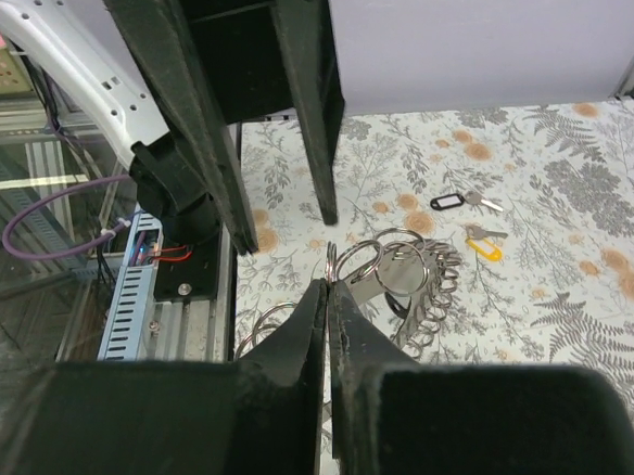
Can you see whether the spot at pixel (512, 256) or the spot at pixel (167, 40) is farther from the camera? Tell me briefly.
My answer is the spot at pixel (512, 256).

Which object, the spot at pixel (438, 249) or the spot at pixel (301, 474), has more distance to the camera? Tell me briefly.
The spot at pixel (438, 249), it's more distant.

How much distance lies between the spot at pixel (512, 256) and the spot at pixel (167, 40), point to point in millimetres? Tell me briefly.
My estimate is 477 mm.

Which one is less deep in the scene, the spot at pixel (505, 153) or the spot at pixel (307, 277)? Tell me briefly.
The spot at pixel (307, 277), it seems.

What is the true 3D distance from the spot at pixel (505, 153) to the spot at pixel (491, 324) in millimetres? Tell me briefly.
Around 301 mm, point to point.

